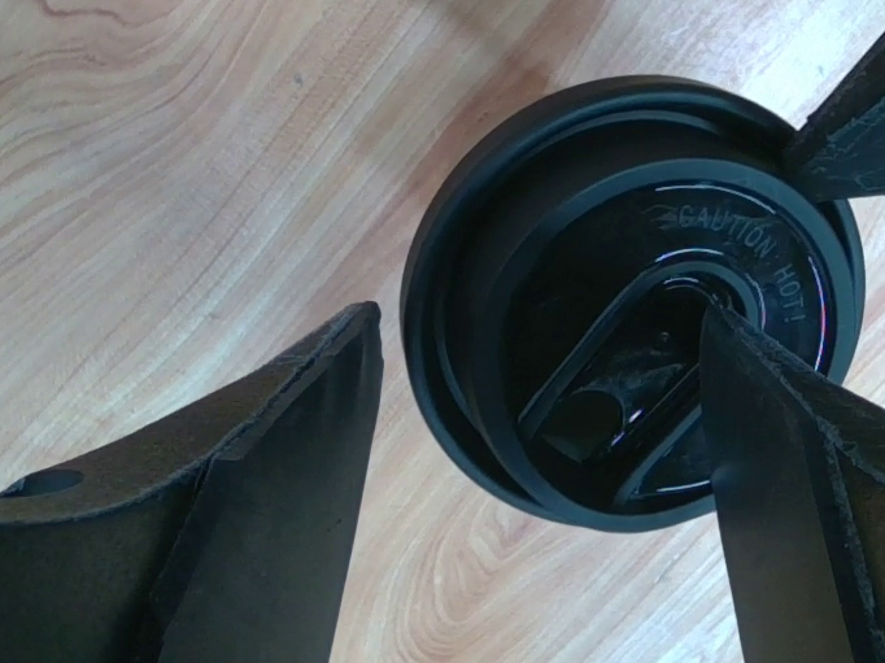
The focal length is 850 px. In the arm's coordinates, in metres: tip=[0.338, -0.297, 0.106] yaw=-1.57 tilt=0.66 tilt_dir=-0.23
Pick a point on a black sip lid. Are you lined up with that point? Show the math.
Black sip lid: at (521, 258)
Going straight down, the gripper lands at: (538, 333)
Offset right in the image ≈ -0.005 m
Offset up in the image ≈ 0.017 m
Image right, in the arm's axes = (cos(yaw), sin(yaw)) = (cos(-1.57), sin(-1.57)) = (0.001, -1.000)
Image up, in the arm's axes = (-sin(yaw), cos(yaw)) = (1.000, 0.001)
Move = offset right × image right + offset up × image up = -0.005 × (0.001, -1.000) + 0.017 × (1.000, 0.001) = (0.017, 0.005) m
Goal = tip + move = (0.338, -0.297) + (0.017, 0.005) = (0.355, -0.292) m
Length of the move = √(0.017² + 0.005²) = 0.018 m
Lined up (within 0.02 m)? 0.018 < 0.02, so yes
